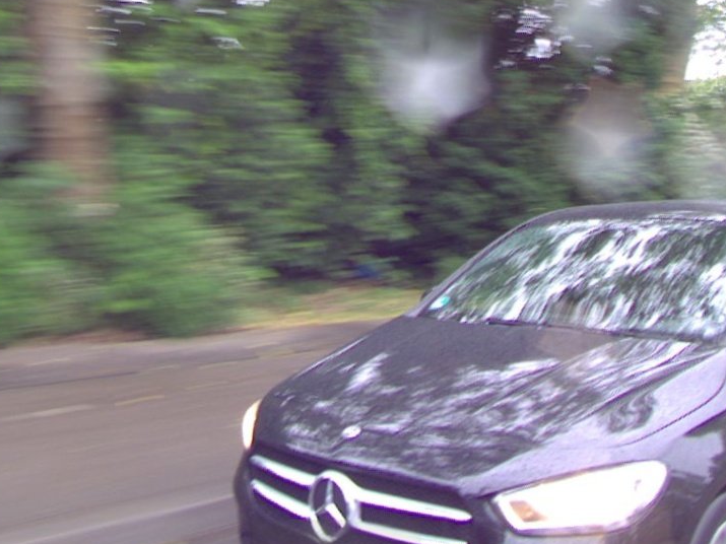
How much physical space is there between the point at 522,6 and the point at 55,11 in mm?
7510

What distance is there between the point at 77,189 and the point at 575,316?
591 cm

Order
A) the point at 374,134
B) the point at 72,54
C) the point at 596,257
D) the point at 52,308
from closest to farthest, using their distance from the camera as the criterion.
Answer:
1. the point at 596,257
2. the point at 52,308
3. the point at 72,54
4. the point at 374,134

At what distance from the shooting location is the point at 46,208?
8697 millimetres

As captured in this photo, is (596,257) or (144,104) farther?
(144,104)

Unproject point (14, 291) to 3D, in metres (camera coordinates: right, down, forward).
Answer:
(-2.91, 0.16, 8.21)

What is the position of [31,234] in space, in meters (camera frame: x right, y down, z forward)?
(-2.82, -0.30, 8.37)

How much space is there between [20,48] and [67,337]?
2.94m

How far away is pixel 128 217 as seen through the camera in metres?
9.08

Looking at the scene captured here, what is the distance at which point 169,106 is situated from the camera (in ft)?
34.5

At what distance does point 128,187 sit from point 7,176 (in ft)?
4.89

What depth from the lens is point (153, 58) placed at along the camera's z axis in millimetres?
10263

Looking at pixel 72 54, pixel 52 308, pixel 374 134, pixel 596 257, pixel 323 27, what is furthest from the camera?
pixel 323 27

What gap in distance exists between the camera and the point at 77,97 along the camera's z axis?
9702mm

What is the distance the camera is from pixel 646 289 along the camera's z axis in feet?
17.9

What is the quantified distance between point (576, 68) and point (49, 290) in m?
7.93

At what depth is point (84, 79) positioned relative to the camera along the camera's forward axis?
31.9ft

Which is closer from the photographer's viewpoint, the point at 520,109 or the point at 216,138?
the point at 216,138

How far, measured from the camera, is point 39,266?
8.30 meters

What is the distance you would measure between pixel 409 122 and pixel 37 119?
15.3 ft

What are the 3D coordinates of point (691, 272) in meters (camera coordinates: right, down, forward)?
(1.90, -0.01, 6.10)

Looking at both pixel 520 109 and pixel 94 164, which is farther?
pixel 520 109

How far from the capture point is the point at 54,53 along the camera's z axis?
9.61 m
